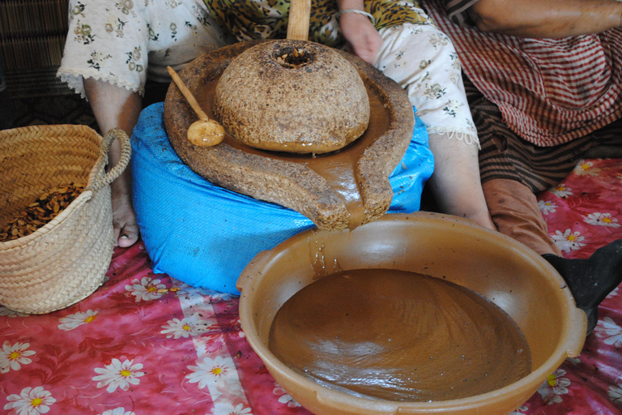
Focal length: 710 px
Operator: The blue plastic sack near (221,215): how long? A rough figure will do.
Robot: Approximately 0.47 m.
Operator: I want to know how far the silver bracelet near (357,12) is from the camera. A rough figure will do.
Robot: Approximately 1.32 m.
Operator: The silver bracelet near (357,12) — how long is it? A rough figure will do.
Robot: Approximately 0.07 m.
